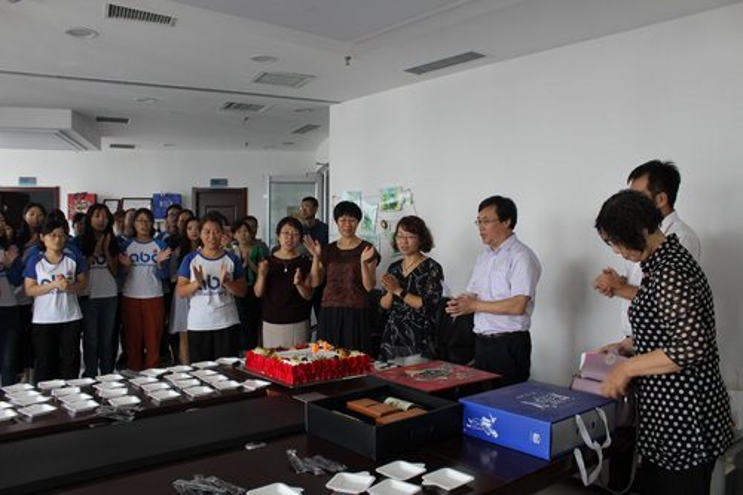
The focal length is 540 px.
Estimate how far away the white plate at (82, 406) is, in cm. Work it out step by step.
Endpoints: (64, 408), (99, 404)
Actual size ≈ 12.4 cm
Apparent size = √((99 − 64)² + (408 − 404)²) = 35 px
Depth = focal length × actual size ÷ apparent size = 540 × 12.4 ÷ 35 = 191.3 cm
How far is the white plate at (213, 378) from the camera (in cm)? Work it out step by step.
Endpoints: (202, 380), (225, 376)
Actual size ≈ 10.2 cm
Apparent size = √((225 − 202)² + (380 − 376)²) = 23 px
Depth = focal length × actual size ÷ apparent size = 540 × 10.2 ÷ 23 = 239.5 cm
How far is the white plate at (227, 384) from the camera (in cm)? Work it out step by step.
Endpoints: (211, 386), (240, 383)
Actual size ≈ 11.9 cm
Apparent size = √((240 − 211)² + (386 − 383)²) = 29 px
Depth = focal length × actual size ÷ apparent size = 540 × 11.9 ÷ 29 = 221.6 cm
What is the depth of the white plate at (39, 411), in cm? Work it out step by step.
Endpoints: (21, 414), (53, 406)
Actual size ≈ 11.7 cm
Apparent size = √((53 − 21)² + (414 − 406)²) = 33 px
Depth = focal length × actual size ÷ apparent size = 540 × 11.7 ÷ 33 = 191.5 cm
